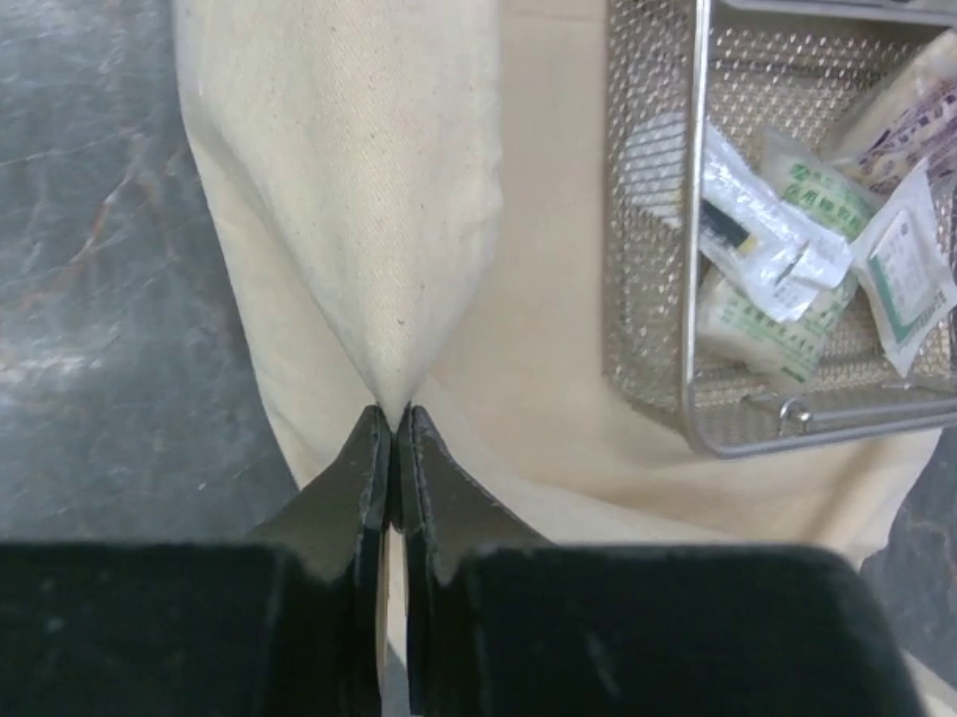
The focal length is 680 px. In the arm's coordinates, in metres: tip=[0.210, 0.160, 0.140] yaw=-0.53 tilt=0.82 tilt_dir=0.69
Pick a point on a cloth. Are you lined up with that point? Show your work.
Cloth: at (598, 474)
Where the gripper would land, going straight down: (297, 353)
Error right in the image: about 0.153 m
Error up in the image: about -0.071 m
Image right, in the arm's axes = (cos(yaw), sin(yaw)) = (cos(-0.53), sin(-0.53)) = (0.863, -0.506)
Image up, in the arm's axes = (-sin(yaw), cos(yaw)) = (0.506, 0.863)
Move = error right * image right + error up * image up = 0.153 * (0.863, -0.506) + (-0.071) * (0.506, 0.863) = (0.096, -0.139) m
New position = tip + move = (0.210, 0.160) + (0.096, -0.139) = (0.306, 0.021) m
Length of the move = sqrt(0.096^2 + (-0.139)^2) = 0.169 m
Lined up (within 0.02 m)? 0.169 >= 0.02, so no
